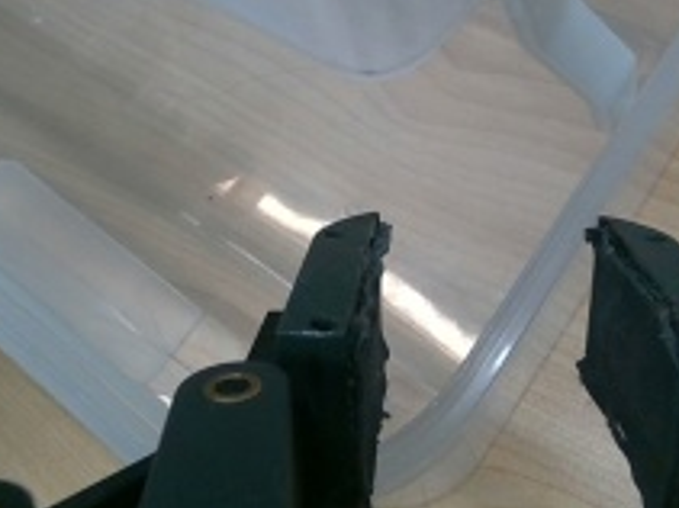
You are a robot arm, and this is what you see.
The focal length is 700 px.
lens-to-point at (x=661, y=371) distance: 3.0 inches
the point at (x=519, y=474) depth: 7.1 inches
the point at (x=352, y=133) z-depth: 9.2 inches
